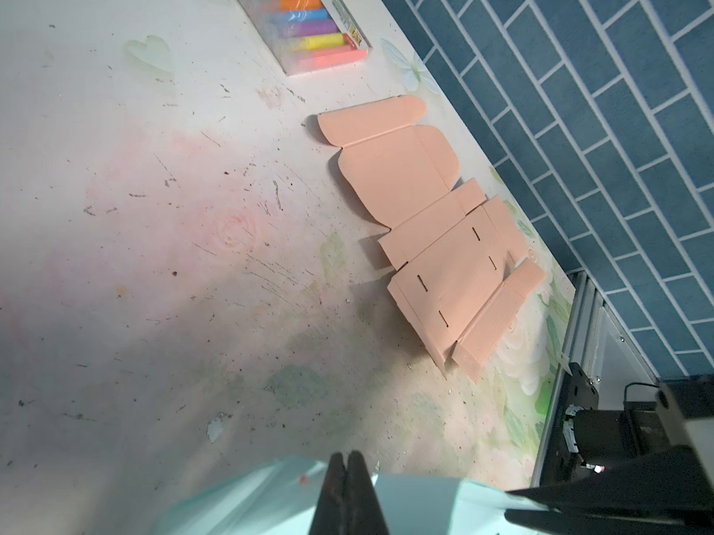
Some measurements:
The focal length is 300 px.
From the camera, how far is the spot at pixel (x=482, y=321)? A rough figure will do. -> The camera is 38 cm from the spot at pixel (x=482, y=321).
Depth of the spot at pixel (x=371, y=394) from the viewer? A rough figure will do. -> Approximately 27 cm.
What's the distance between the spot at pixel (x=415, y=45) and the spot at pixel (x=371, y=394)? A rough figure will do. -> Straight line: 58 cm.
